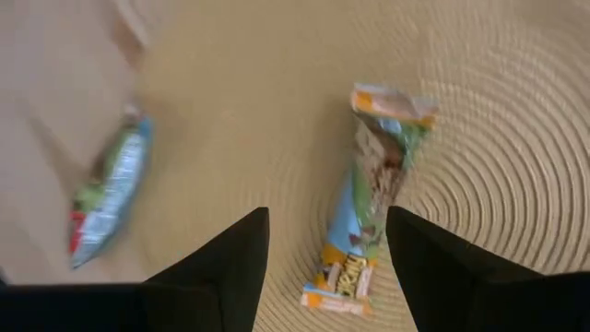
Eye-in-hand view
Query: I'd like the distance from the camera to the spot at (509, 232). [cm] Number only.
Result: 16.4
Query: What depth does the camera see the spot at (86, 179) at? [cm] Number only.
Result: 22.5
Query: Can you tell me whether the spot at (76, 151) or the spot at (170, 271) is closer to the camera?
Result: spot at (170, 271)
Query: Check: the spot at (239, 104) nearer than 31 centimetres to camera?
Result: Yes.
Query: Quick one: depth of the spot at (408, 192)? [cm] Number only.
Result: 17.3
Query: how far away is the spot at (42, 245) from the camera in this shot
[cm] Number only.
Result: 24.9
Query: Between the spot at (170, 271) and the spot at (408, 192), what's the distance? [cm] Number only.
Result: 14.3
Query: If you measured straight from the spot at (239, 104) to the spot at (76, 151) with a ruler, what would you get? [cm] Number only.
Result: 13.7
